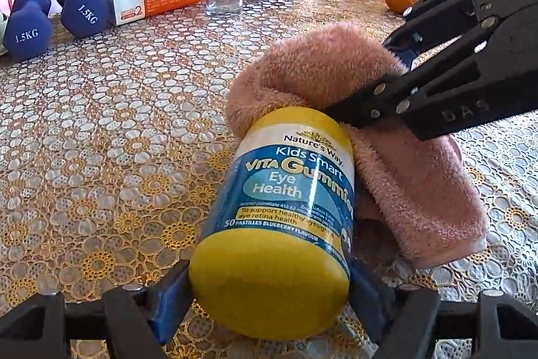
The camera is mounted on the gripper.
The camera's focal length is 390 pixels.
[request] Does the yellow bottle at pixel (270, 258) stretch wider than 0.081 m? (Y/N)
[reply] N.
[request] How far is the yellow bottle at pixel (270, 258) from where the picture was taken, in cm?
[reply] ~12.2 cm.
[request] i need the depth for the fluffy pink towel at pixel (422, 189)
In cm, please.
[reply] ~18.2 cm.
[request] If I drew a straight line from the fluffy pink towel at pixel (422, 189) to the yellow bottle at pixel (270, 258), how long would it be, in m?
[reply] ~0.099 m.
